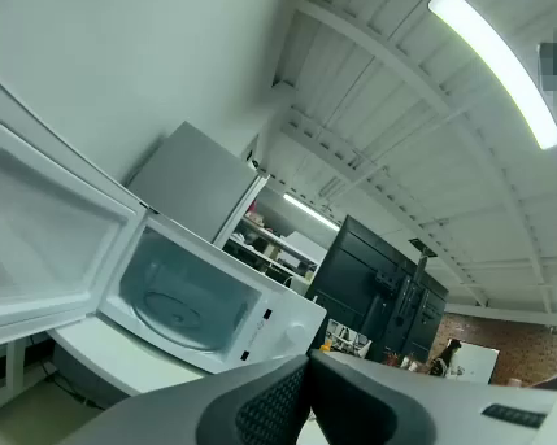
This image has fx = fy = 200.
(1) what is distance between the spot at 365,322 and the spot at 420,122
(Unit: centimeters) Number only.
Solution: 200.6
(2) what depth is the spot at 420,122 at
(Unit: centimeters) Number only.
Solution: 165.0
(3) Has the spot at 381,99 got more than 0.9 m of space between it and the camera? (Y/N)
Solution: Y
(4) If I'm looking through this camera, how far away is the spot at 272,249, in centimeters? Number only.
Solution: 407.3
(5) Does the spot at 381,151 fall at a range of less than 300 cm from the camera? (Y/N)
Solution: Y
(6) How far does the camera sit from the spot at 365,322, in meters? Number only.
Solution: 1.190
